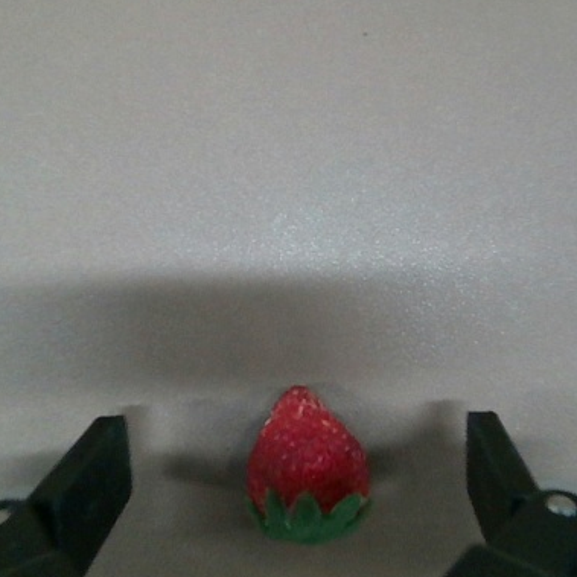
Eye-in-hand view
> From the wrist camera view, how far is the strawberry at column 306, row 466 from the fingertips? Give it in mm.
roughly 17 mm
